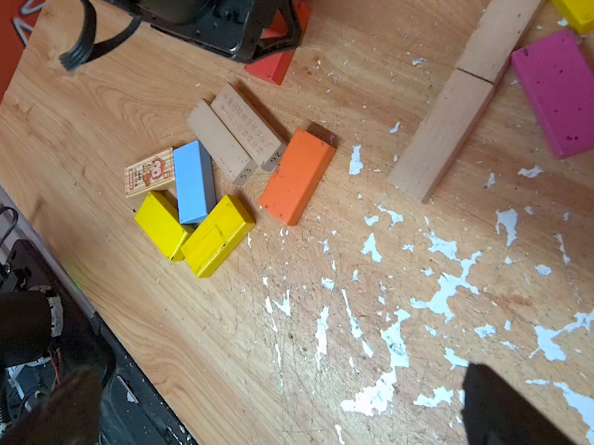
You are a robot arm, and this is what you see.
For a straight-on approach to the purple block at (564,93), what lateral and vertical repositioning does the gripper need first (cm)? Answer: The offset is 14.8 centimetres right and 2.9 centimetres up.
The gripper needs to line up with the plain wood block at (441,134); what side-to-side move does that take (cm)? Answer: My estimate is 9.3 centimetres right.
I need the approach-axis distance from the fingertips to the purple block at (564,93). Measure in cm. Answer: 13.8 centimetres ahead.
how far ahead of the gripper tips is the plain wood block at (441,134) along its axis
Measure in cm. Answer: 15.3 centimetres more.
